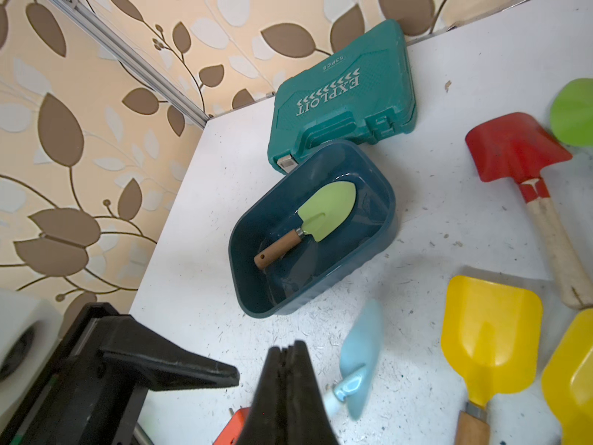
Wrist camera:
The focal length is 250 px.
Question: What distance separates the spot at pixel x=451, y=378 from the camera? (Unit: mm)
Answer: roughly 248 mm

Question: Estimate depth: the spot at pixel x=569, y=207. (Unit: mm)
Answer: roughly 246 mm

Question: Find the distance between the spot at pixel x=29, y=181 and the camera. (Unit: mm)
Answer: roughly 520 mm

